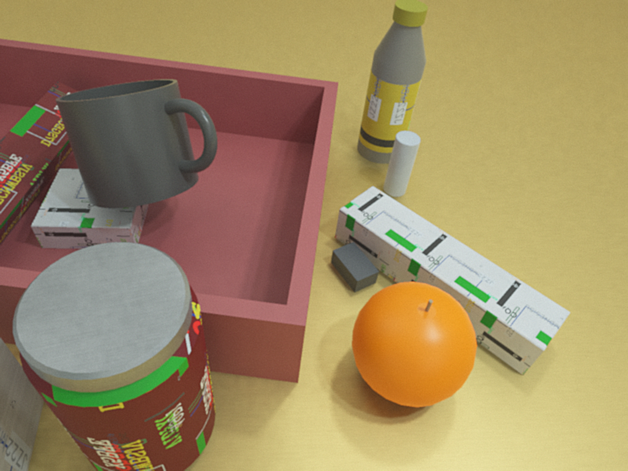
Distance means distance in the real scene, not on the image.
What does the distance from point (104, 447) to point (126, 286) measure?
84 mm

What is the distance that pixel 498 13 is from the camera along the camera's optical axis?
2.848ft

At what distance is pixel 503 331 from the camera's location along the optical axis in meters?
0.355

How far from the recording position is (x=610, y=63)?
762 mm

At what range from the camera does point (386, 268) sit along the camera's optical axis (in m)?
0.415

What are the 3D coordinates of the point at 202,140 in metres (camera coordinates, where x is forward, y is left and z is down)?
(0.527, 0.124, -0.105)

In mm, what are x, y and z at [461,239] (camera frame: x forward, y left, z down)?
(460, -142, 3)

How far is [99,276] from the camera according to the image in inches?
8.87

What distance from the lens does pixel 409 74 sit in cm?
45.5

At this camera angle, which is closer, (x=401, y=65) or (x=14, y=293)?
(x=14, y=293)

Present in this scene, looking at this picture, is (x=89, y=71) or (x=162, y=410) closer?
(x=162, y=410)

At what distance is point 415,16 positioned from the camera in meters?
0.426

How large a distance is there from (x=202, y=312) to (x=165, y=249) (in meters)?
0.144

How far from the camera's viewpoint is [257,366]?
1.090 feet

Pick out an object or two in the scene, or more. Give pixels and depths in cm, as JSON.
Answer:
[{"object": "bottle", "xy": [393, 82], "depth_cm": 46.0}, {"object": "jar", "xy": [120, 356], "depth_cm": 19.8}, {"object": "box", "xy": [82, 219], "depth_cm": 39.4}]

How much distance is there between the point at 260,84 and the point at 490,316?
0.318m

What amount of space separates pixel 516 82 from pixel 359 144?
312 millimetres

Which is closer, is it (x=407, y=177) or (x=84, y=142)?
(x=84, y=142)
